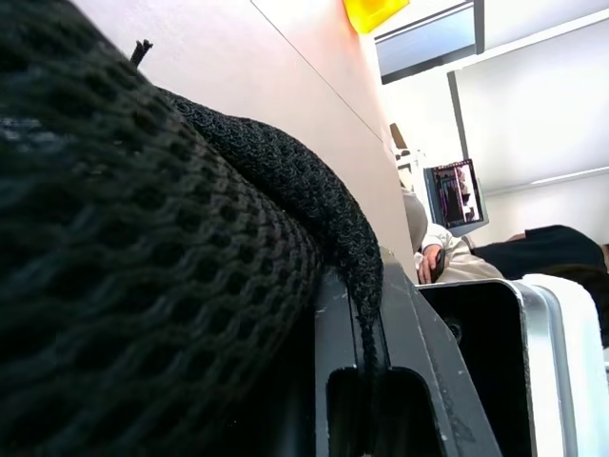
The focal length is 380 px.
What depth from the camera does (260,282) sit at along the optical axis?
2.38 inches

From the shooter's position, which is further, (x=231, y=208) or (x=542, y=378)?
(x=542, y=378)

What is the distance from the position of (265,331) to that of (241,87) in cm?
21.1

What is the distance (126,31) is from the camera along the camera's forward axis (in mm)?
158

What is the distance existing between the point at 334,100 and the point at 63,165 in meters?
0.405

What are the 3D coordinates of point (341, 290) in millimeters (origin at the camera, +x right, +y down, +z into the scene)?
(7, 11, 70)

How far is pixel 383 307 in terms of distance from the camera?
6.8 centimetres

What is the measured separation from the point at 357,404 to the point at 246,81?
233 millimetres

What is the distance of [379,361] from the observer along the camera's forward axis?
0.060m

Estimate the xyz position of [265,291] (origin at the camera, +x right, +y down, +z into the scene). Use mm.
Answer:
(-6, 10, 61)

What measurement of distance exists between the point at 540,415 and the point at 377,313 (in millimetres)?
56

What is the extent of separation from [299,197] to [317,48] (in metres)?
0.388

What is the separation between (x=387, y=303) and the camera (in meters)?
0.068

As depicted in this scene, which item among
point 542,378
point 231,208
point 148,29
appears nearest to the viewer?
point 231,208

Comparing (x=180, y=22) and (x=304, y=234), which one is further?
(x=180, y=22)

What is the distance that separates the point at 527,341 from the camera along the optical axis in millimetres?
94

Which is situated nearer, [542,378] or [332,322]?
[332,322]

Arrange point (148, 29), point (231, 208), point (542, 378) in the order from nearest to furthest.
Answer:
1. point (231, 208)
2. point (542, 378)
3. point (148, 29)

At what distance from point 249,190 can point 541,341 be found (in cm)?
8.2

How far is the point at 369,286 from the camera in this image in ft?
0.226

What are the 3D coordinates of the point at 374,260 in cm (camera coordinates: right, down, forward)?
(1.3, 0.6, 7.2)

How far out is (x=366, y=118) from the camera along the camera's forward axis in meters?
0.565

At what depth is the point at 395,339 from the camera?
6.2 cm
